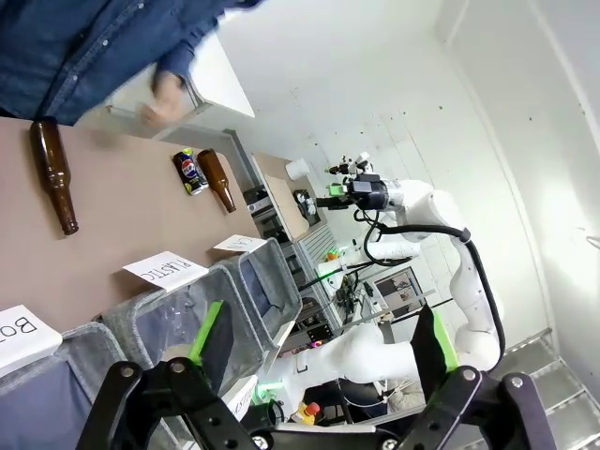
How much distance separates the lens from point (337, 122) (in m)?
3.255

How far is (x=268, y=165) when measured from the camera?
211.7cm

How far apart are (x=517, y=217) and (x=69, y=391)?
3.592m

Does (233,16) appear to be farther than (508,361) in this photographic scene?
No

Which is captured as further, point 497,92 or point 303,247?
point 497,92

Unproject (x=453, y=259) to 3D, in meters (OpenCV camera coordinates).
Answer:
(1.515, 0.289, 3.125)

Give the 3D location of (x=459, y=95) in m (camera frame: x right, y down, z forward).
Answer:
(1.533, -1.293, 2.841)

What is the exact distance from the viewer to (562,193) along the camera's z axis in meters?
2.025

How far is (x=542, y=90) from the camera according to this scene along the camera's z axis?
1.696 m

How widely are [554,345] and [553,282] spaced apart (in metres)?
0.927

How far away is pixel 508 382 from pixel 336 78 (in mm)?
3453

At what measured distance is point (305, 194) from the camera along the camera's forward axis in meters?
2.562

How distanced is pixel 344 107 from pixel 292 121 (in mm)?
551

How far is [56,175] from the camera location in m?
0.413

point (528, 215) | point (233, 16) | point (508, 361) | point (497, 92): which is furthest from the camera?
point (508, 361)

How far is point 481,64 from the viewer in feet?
7.508

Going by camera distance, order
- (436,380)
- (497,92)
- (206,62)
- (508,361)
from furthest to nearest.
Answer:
(508,361) → (497,92) → (206,62) → (436,380)

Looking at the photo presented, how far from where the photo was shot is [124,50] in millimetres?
464

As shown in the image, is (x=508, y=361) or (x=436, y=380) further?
(x=508, y=361)

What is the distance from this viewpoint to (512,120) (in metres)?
2.313

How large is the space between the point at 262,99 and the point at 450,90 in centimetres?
187.7

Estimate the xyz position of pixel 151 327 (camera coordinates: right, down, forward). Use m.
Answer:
(-0.254, 0.167, 0.527)

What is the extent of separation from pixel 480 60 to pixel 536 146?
2.747 ft
